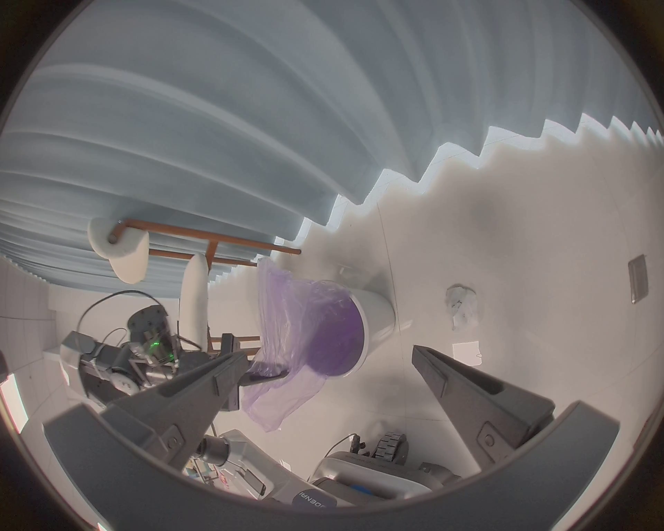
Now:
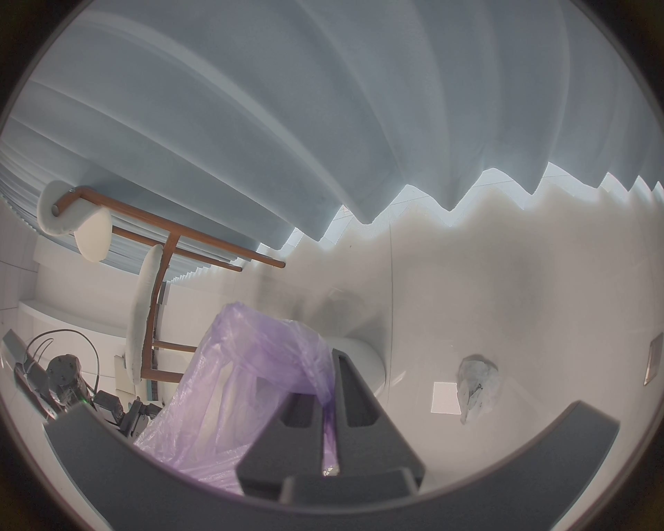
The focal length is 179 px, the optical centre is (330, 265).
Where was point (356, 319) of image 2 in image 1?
[365, 277]
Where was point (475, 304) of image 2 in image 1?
[448, 247]
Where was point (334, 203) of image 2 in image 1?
[332, 194]
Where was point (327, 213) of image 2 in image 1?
[327, 203]
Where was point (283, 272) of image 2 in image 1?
[299, 258]
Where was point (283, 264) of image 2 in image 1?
[299, 251]
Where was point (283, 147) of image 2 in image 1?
[288, 161]
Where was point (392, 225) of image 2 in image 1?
[378, 202]
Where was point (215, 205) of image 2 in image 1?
[239, 213]
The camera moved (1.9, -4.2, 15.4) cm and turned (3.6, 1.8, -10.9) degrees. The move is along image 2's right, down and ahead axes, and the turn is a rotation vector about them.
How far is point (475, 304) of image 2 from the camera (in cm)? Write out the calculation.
Same point in image 1: (448, 247)
Lens distortion: too large to triangulate
Depth ≈ 30.6 cm
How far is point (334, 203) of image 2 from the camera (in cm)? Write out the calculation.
Same point in image 1: (332, 194)
Lens distortion: small
With the camera's turn undone = (332, 194) rotated by (-3.6, -1.8, 10.9) degrees = (338, 208)
Disparity in y = 208 − 203 = 5 px, too small to triangulate
Depth ≈ 51.7 cm
